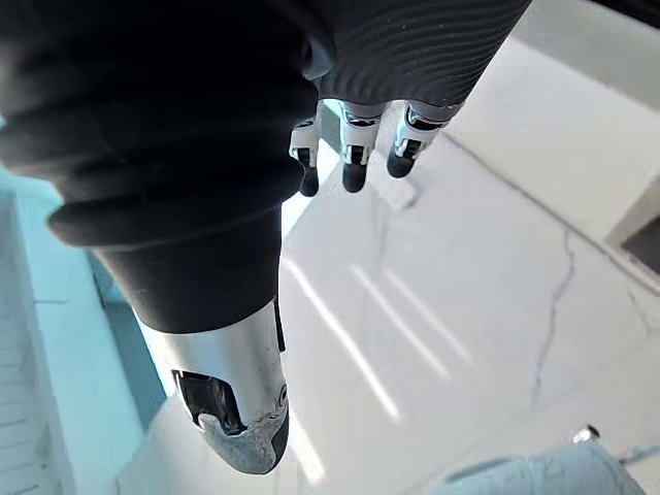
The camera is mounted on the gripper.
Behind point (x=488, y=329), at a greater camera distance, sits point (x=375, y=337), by 155 mm.
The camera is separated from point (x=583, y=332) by 619 mm.
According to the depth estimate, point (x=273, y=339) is 75 mm from the camera.
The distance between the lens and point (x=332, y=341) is 949 mm.
